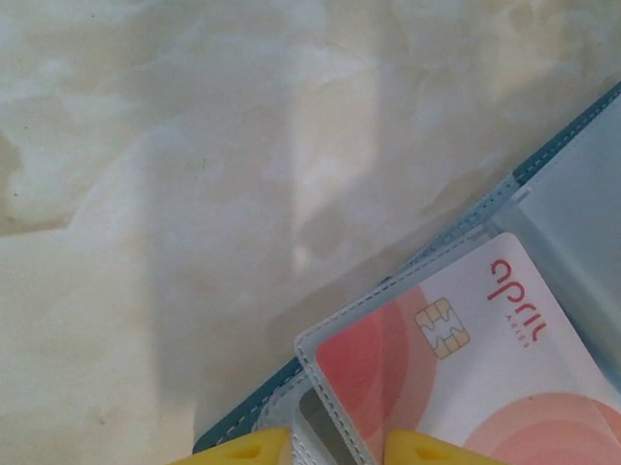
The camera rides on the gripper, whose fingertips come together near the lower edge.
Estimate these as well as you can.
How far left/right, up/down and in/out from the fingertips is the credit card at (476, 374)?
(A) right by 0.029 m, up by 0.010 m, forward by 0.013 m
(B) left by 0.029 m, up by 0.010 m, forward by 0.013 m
A
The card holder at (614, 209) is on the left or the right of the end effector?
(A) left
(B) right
B
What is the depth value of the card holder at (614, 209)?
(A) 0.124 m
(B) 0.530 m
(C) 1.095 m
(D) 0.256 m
A
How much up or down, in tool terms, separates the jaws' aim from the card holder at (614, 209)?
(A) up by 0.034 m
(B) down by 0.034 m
A
